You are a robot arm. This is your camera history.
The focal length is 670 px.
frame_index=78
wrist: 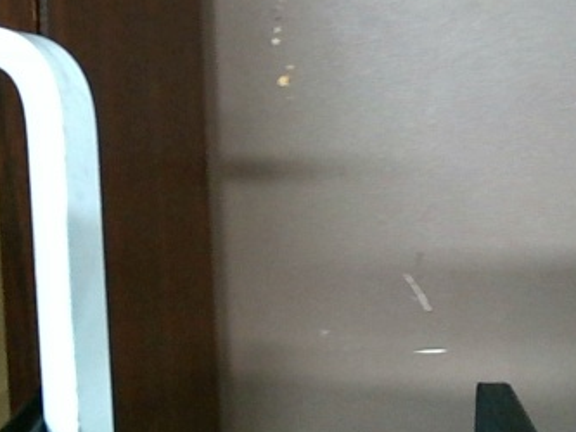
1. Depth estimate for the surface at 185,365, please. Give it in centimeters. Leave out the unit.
25.9
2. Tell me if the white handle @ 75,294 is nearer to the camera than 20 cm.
yes
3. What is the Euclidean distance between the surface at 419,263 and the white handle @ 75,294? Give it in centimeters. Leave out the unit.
16.2
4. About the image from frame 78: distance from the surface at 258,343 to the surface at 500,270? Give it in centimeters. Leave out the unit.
10.5
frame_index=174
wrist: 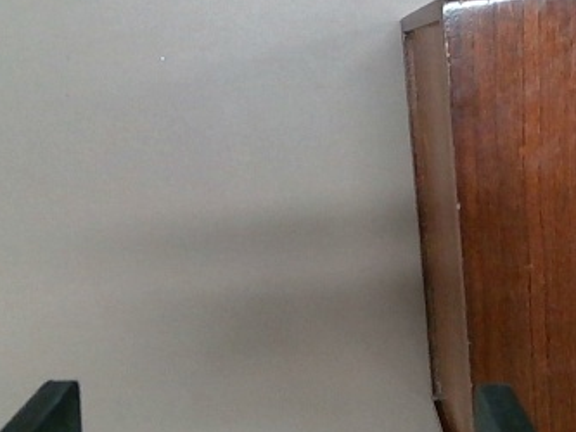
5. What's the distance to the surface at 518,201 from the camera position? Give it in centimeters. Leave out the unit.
36.0
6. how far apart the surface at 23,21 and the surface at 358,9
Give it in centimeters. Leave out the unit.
27.9
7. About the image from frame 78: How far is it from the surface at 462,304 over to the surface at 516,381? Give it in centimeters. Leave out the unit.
3.5
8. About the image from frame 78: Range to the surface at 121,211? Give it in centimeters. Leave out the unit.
21.0
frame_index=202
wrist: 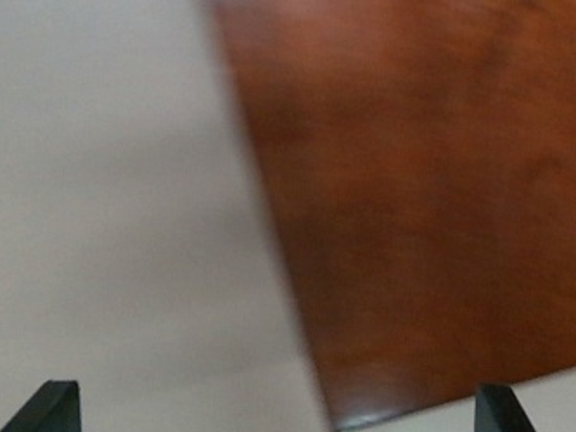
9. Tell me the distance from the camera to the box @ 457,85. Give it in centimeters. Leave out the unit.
33.7
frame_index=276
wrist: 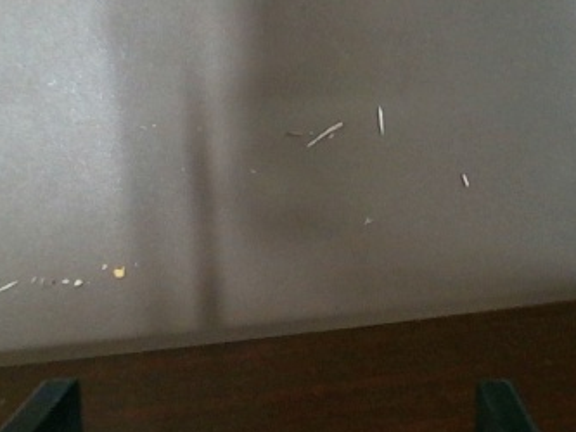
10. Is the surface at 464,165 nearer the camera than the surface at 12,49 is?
no
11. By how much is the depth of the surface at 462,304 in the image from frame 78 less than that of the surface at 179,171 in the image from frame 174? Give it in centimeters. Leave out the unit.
31.5
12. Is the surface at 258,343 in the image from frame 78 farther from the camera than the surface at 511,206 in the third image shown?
no
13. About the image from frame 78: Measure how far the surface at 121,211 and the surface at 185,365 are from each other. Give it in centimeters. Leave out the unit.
7.6
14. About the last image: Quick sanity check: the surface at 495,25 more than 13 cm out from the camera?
yes
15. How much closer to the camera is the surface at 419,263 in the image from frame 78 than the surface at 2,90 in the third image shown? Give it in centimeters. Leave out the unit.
26.8
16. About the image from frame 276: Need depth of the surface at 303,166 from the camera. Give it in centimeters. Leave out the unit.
27.5
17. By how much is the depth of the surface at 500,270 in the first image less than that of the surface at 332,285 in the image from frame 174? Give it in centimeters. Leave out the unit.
33.8
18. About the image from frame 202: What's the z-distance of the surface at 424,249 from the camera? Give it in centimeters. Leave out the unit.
37.1
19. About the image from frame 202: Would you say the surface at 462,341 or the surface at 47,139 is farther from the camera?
surface at 47,139
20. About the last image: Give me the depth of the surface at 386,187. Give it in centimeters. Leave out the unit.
28.3
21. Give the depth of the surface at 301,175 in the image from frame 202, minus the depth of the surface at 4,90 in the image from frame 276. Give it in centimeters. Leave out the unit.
10.2
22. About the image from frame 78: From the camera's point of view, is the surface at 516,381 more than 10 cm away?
yes
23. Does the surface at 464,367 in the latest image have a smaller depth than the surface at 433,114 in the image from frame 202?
yes
